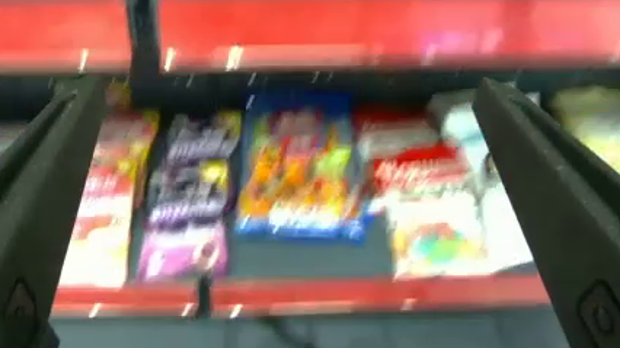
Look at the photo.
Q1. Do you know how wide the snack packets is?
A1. about 15.4cm

